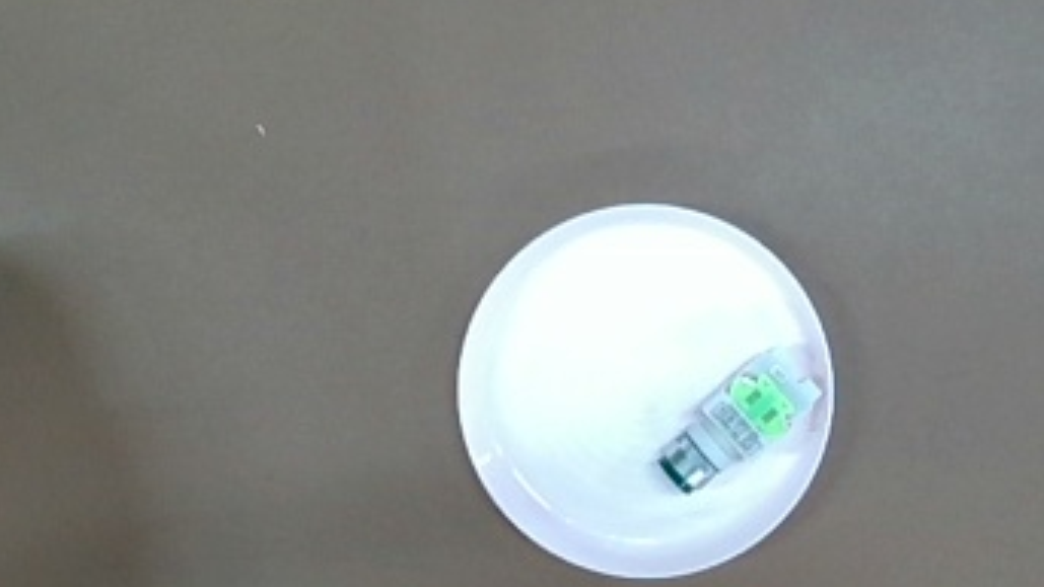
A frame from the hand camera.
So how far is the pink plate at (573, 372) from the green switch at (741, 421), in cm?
Approximately 8.8 centimeters
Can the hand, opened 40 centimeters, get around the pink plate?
Yes
